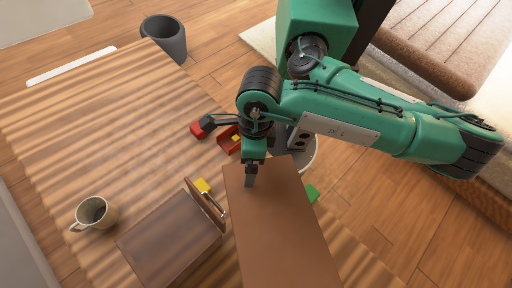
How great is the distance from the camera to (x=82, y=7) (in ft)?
3.84

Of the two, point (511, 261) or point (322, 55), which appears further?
point (511, 261)

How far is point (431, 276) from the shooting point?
4.860 ft

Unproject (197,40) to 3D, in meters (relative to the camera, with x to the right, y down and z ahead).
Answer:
(-0.584, -1.033, 2.268)

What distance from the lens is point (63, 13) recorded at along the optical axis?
1133 millimetres

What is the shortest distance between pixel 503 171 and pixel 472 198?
1.034 feet

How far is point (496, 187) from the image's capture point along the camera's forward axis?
1528 mm

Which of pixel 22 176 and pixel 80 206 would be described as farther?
pixel 22 176

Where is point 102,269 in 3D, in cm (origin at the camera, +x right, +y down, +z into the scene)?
(-46.4, 38.0, 68.7)

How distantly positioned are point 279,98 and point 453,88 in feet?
5.22

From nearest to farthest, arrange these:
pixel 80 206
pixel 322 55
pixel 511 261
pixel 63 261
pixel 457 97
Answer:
1. pixel 322 55
2. pixel 80 206
3. pixel 63 261
4. pixel 457 97
5. pixel 511 261

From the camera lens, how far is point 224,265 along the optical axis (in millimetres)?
729

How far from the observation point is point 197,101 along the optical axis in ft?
3.33

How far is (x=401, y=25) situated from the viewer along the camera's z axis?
1.56 meters

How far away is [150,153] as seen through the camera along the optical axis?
2.877 ft

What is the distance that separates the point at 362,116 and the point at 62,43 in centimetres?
269.9

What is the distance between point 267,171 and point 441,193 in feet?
6.25

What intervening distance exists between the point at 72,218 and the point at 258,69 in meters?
0.80

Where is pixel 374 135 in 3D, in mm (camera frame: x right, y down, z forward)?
(185, -13, 355)

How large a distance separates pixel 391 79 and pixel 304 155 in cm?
85.5

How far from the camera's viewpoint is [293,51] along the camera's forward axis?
68.8cm

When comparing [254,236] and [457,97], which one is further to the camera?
[457,97]

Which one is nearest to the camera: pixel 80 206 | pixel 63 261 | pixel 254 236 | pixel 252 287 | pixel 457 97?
pixel 252 287
